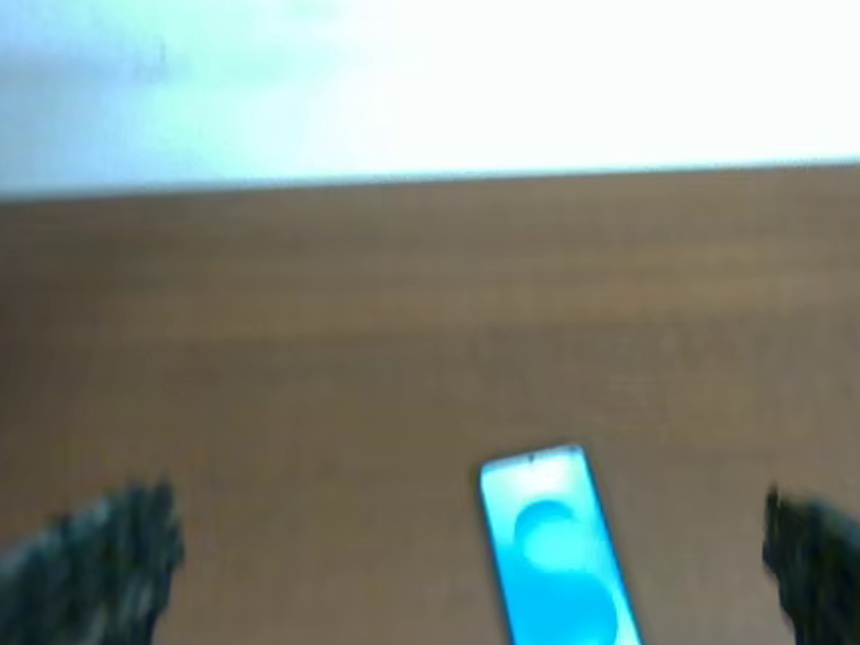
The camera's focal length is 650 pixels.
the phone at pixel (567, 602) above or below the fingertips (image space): below
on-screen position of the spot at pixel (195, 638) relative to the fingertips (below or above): below
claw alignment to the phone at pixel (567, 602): right 0.050 metres and down 0.265 metres
